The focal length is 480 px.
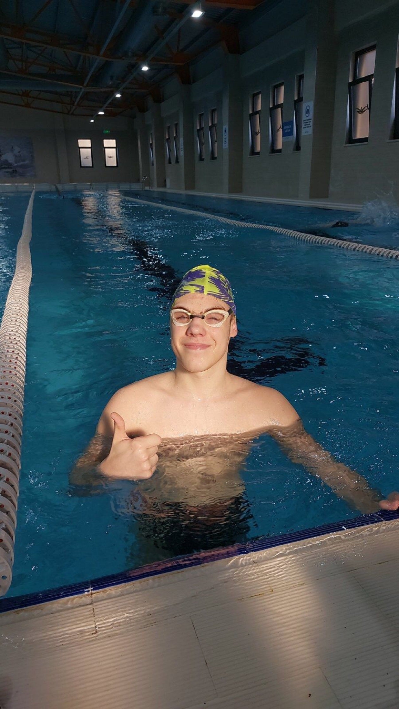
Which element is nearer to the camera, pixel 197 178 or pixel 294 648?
pixel 294 648

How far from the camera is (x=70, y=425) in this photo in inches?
126

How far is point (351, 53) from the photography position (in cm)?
1207

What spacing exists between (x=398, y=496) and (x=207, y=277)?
1.18 meters

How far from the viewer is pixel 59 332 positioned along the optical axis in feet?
16.1

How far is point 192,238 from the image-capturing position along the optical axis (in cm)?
1025

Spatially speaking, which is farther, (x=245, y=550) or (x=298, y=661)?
(x=245, y=550)

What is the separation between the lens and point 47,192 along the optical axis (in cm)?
2714

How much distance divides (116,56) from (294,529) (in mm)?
18838

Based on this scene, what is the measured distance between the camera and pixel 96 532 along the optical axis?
217cm

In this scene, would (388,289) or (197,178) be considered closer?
(388,289)

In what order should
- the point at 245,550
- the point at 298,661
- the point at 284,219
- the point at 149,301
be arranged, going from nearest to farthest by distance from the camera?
the point at 298,661, the point at 245,550, the point at 149,301, the point at 284,219

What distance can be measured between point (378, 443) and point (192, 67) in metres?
23.8

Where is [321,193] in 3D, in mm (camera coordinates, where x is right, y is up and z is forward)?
(3670, 4819, 14359)

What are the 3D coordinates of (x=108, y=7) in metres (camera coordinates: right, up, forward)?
(-2.85, 10.90, 15.03)

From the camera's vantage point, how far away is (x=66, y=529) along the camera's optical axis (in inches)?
87.7

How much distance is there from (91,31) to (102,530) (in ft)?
65.5

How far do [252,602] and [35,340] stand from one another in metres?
3.98

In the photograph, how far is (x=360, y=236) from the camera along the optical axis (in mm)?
9305

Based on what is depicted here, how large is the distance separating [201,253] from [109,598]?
25.6ft

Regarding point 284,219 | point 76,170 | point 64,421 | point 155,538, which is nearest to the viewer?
point 155,538

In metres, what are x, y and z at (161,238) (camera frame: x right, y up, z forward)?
(-0.84, 2.53, 10.44)

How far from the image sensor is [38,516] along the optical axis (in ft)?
7.60
